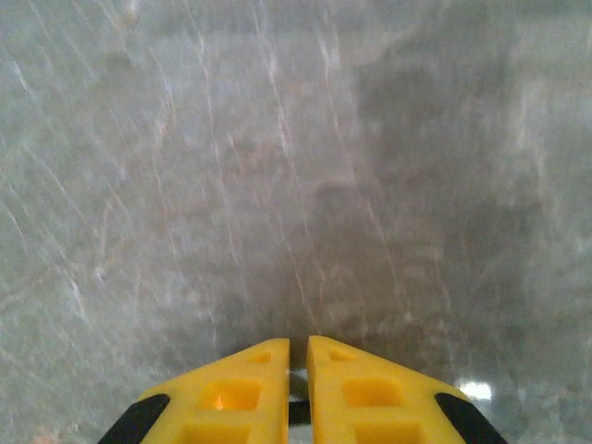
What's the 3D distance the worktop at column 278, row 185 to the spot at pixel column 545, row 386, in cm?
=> Around 7.2 cm, point to point.
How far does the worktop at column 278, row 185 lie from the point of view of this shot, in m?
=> Maybe 0.080 m.
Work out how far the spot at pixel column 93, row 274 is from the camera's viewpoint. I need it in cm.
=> Looks like 10.6 cm.
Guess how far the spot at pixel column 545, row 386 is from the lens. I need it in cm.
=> Depth: 7.7 cm.
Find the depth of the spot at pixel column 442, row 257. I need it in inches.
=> The camera is 2.9 in from the spot at pixel column 442, row 257.
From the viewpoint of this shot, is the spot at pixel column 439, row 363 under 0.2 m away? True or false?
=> true
